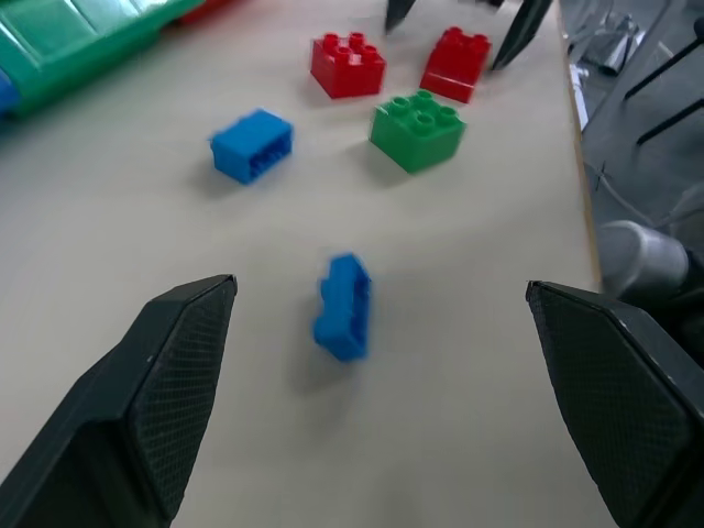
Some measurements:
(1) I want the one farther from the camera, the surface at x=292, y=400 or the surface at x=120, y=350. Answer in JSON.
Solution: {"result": "surface at x=292, y=400"}
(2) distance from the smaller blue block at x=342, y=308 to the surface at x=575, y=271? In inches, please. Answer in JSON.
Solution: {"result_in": 3.8}
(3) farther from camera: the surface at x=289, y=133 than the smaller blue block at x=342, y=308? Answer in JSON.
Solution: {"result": true}
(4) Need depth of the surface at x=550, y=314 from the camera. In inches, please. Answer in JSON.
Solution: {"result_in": 3.6}
